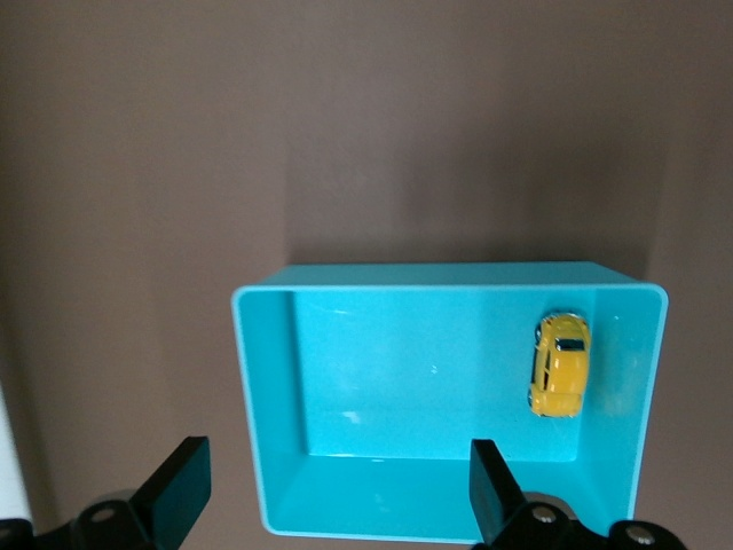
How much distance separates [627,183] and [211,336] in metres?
0.419

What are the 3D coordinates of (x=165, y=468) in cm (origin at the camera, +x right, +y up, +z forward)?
(-5.9, -5.4, 12.6)

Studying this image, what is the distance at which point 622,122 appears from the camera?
1.204ft

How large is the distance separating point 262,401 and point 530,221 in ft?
0.957

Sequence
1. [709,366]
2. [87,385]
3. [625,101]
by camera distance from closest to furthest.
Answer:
1. [625,101]
2. [709,366]
3. [87,385]

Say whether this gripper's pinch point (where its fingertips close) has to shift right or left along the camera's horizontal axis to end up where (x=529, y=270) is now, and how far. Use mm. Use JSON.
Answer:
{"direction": "right", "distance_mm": 143}

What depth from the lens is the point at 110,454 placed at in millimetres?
517

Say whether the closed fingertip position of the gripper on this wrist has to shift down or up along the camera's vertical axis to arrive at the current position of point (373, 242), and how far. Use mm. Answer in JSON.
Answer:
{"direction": "up", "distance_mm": 97}

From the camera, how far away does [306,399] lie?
0.470 m

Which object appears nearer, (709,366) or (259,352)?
(259,352)

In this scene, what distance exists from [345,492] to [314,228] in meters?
0.259

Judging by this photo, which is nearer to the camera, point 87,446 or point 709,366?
point 709,366

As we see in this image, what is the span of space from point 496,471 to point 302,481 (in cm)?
37.1

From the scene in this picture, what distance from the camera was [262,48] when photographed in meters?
0.377

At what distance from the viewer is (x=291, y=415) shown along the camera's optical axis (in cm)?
46.5

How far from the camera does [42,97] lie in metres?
0.407

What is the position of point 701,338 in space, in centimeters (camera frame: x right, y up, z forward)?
(31.1, -5.5, 41.2)

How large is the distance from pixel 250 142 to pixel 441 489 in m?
0.376

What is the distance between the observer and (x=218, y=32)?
14.83 inches

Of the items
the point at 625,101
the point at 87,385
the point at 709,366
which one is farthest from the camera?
the point at 87,385

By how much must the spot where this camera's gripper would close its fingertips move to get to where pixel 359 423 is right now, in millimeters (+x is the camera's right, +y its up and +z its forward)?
(-1, -90, 307)

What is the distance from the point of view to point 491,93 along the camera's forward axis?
1.215 feet

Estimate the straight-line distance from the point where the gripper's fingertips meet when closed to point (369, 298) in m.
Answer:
0.269

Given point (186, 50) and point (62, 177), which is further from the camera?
point (62, 177)

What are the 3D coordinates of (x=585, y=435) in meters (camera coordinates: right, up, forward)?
(0.213, -0.154, 0.434)

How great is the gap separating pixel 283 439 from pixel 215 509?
16.3 centimetres

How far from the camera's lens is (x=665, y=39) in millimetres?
347
